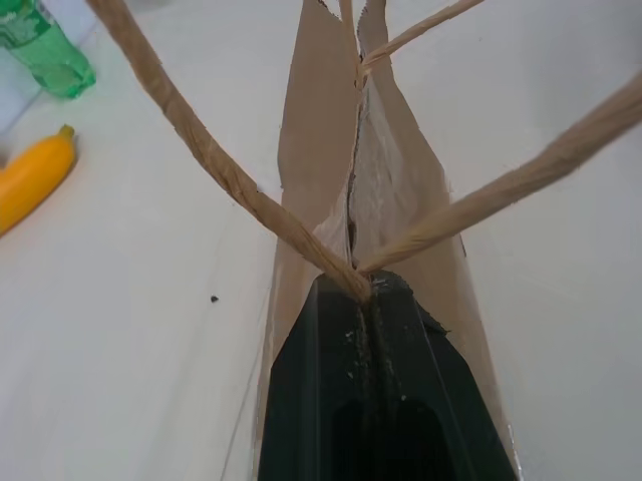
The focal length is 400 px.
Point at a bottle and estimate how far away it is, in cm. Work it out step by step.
Pixel: (32, 35)
Edges: (21, 62), (61, 30)
Span in pixels = √((61 - 21)² + (62 - 30)²) = 51 px
Real span ≈ 5.6 cm
Distance = focal length · real span / span in pixels = 400 · 5.6 / 51 = 43.9 cm
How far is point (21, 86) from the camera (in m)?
0.49
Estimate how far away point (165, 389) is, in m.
0.24
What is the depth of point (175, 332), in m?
0.26
